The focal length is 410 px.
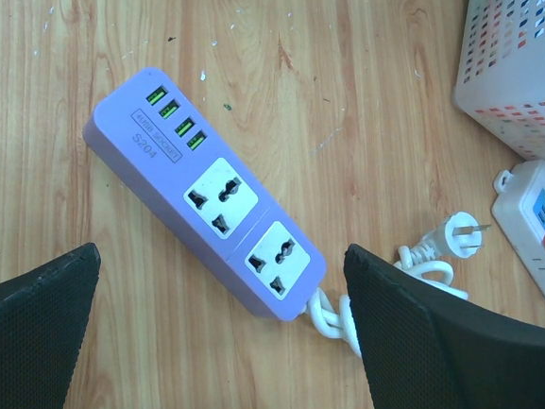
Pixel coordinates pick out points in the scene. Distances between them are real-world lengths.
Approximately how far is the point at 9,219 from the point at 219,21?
181 millimetres

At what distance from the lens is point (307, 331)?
0.911 feet

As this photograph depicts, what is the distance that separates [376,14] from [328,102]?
0.111m

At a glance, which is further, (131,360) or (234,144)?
(234,144)

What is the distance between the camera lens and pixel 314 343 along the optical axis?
27.9cm

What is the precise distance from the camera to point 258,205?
0.762ft

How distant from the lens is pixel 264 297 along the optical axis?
22.7 centimetres

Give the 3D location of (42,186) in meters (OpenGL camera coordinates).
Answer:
(-0.118, 0.009, -0.197)

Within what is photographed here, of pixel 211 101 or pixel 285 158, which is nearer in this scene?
pixel 211 101

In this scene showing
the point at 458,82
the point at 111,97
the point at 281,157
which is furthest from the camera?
the point at 458,82

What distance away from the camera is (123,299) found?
21.3cm

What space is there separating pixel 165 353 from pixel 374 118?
24.2 cm

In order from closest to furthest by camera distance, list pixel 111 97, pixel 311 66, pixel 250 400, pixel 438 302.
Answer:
pixel 438 302
pixel 111 97
pixel 250 400
pixel 311 66

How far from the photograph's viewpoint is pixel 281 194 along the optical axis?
28.0 cm

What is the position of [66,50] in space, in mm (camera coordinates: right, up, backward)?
(-114, 85, -212)

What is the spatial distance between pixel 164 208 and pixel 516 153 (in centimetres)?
40.7

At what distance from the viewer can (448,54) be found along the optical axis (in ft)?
1.364

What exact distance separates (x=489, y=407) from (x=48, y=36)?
24.4 centimetres

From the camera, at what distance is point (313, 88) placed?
31.0 centimetres

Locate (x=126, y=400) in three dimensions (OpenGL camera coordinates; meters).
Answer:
(-0.077, -0.103, -0.207)

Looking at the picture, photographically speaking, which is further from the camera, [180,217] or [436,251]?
[436,251]

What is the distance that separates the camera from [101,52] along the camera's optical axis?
8.80 inches

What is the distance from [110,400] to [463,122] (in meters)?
0.387
